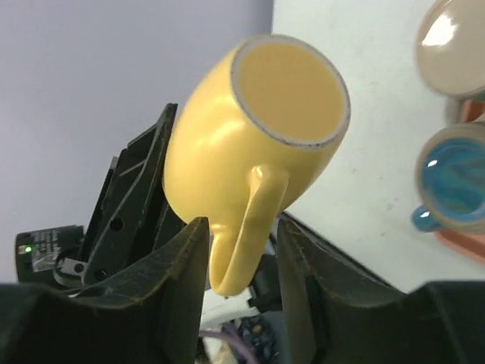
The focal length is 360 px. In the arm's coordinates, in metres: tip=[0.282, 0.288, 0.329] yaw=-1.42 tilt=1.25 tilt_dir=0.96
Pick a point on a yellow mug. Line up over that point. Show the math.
Yellow mug: at (262, 125)
Going straight down, the gripper lands at: (262, 223)
Offset right in the picture ≈ 0.008 m
Offset up in the picture ≈ 0.041 m
Picture right, in the arm's axes = (cos(yaw), sin(yaw)) = (cos(-1.42), sin(-1.42)) = (0.150, -0.989)
Picture up, in the arm's axes = (-sin(yaw), cos(yaw)) = (0.989, 0.150)
Move = offset right * picture right + offset up * picture up = 0.008 * (0.150, -0.989) + 0.041 * (0.989, 0.150) = (0.042, -0.002) m
Target = tip + move = (0.282, 0.288) + (0.042, -0.002) = (0.324, 0.286) m
Distance to move = sqrt(0.042^2 + (-0.002)^2) = 0.042 m
Lined up to begin with (within 0.02 m)? 0.042 >= 0.02, so no
